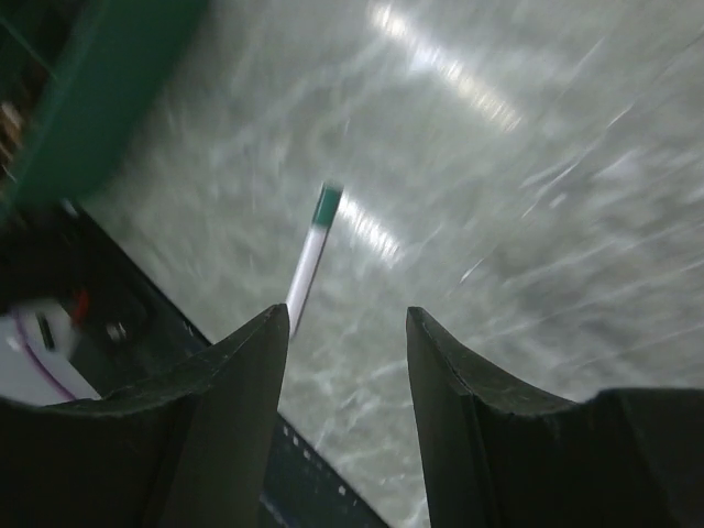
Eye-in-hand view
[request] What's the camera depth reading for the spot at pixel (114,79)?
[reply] Roughly 0.288 metres from the viewpoint.
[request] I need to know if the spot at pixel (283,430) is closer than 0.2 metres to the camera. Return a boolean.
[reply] false
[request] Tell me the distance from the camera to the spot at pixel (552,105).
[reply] The camera is 0.253 metres from the spot at pixel (552,105).
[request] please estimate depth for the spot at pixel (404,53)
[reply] About 0.276 metres from the camera.
